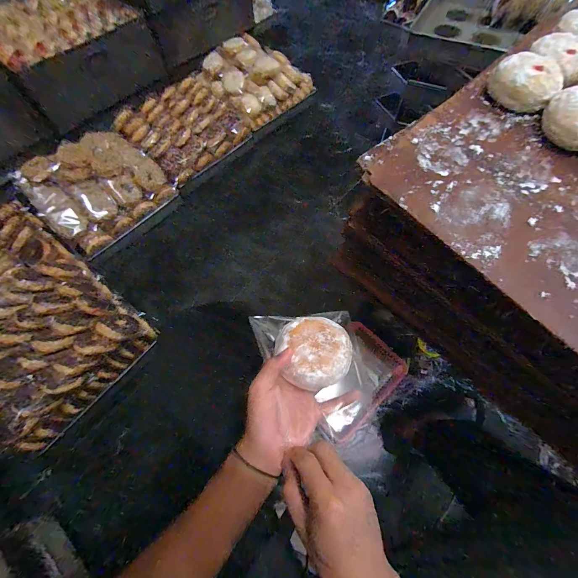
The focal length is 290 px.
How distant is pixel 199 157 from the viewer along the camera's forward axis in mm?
1124

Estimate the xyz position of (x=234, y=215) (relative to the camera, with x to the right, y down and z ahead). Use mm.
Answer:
(-230, -311, 1241)

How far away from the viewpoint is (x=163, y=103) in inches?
46.97

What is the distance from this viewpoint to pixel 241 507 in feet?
0.977

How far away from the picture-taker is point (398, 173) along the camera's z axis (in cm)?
38.2

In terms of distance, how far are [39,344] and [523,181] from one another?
1036 mm

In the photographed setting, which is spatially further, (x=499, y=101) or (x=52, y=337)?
(x=52, y=337)

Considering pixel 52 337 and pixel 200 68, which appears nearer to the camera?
pixel 52 337

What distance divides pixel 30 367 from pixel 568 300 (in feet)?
3.454

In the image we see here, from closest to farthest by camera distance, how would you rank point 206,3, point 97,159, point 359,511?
1. point 359,511
2. point 97,159
3. point 206,3

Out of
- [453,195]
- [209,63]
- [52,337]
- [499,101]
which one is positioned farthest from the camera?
[209,63]

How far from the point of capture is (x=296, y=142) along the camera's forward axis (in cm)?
136.1

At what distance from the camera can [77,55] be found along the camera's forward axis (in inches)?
42.33

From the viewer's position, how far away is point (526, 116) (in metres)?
0.414

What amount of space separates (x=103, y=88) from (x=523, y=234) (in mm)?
1511

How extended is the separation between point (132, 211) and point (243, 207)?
0.431m

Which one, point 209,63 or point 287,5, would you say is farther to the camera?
point 287,5

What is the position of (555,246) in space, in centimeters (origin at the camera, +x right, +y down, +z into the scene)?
(30.3, -4.9, 33.5)

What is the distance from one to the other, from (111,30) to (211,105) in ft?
1.358

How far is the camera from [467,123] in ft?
1.352

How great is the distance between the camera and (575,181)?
1.211 feet

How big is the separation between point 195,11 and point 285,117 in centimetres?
48.8

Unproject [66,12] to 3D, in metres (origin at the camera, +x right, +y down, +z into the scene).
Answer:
(-0.857, -1.067, 1.135)
